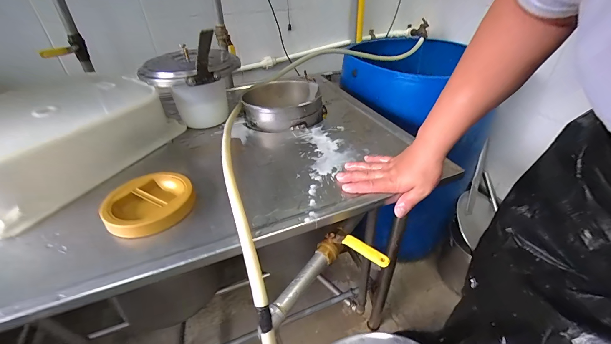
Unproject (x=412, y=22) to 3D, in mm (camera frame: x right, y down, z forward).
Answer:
(488, -683, 1260)

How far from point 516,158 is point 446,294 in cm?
62.7

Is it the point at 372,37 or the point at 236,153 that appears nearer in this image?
the point at 236,153

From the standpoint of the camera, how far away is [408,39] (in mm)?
1212

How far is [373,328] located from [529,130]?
97.8 cm

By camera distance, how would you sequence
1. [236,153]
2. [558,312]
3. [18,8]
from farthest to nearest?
[18,8] > [236,153] > [558,312]

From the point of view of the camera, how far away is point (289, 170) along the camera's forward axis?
1.819ft

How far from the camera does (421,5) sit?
4.019 feet

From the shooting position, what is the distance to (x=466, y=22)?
51.61 inches

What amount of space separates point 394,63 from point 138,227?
1020 millimetres

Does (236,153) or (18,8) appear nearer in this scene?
(236,153)

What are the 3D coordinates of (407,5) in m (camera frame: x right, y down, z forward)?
(0.448, -0.727, 1.203)

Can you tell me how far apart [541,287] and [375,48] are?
0.98 m

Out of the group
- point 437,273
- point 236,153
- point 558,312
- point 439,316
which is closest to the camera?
point 558,312

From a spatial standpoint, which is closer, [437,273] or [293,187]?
[293,187]

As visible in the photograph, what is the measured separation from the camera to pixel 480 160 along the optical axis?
1.12 metres

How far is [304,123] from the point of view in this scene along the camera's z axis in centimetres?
70.3

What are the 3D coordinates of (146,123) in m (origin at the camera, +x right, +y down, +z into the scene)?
(-0.360, -0.109, 0.622)

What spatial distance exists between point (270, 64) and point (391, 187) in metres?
0.87

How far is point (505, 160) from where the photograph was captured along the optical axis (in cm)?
113.8

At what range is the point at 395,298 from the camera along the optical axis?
1.10 meters

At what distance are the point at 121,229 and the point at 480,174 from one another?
123.1 centimetres

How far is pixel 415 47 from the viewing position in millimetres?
1111
